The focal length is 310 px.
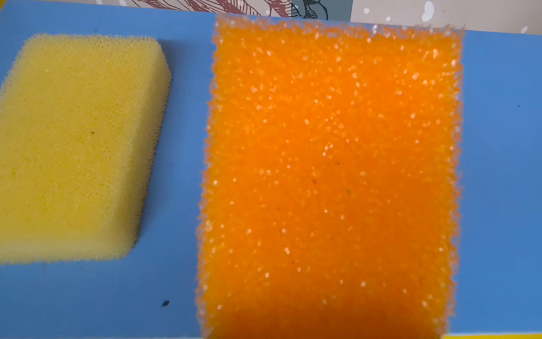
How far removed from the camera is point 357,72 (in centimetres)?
7.7

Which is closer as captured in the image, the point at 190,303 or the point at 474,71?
the point at 190,303

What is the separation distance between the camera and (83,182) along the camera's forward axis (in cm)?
15.7

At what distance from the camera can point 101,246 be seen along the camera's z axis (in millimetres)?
152

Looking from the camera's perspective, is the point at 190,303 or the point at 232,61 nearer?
the point at 232,61

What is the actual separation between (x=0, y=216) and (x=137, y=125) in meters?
0.06

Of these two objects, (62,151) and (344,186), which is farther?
(62,151)

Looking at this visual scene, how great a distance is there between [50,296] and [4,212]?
0.04 meters

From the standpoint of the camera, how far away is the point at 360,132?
7.6 cm

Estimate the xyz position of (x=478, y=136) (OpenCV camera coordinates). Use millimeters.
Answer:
(132, -20, 181)

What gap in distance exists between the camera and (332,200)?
0.249ft

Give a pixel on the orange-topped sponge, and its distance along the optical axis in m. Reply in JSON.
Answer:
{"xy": [329, 175], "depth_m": 0.076}

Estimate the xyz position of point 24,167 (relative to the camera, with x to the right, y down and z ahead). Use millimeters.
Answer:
(-110, -1, 163)

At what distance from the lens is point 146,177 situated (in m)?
0.18

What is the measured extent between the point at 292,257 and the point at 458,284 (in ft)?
0.38

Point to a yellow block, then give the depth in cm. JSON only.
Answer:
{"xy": [54, 146], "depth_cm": 16.7}

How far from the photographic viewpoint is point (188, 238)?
0.546 feet

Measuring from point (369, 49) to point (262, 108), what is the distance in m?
0.03

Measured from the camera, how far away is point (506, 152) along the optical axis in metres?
0.17
